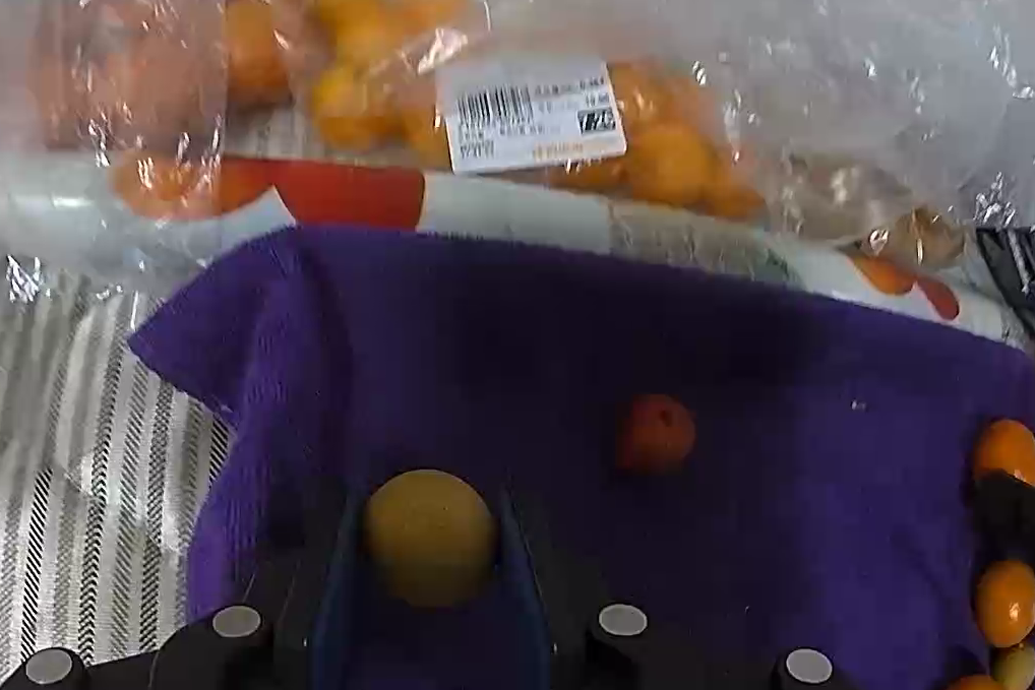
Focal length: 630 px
If the round yellowish fruit at column 430, row 548 were nudged slightly to the right from the camera's view, would the round yellowish fruit at column 430, row 548 and the small red fruit at column 656, row 435 end up closer together or further apart?
Answer:
closer together
If the small red fruit at column 656, row 435 were slid straight toward the round yellowish fruit at column 430, row 548, would it move right or left across the image?
Answer:
left
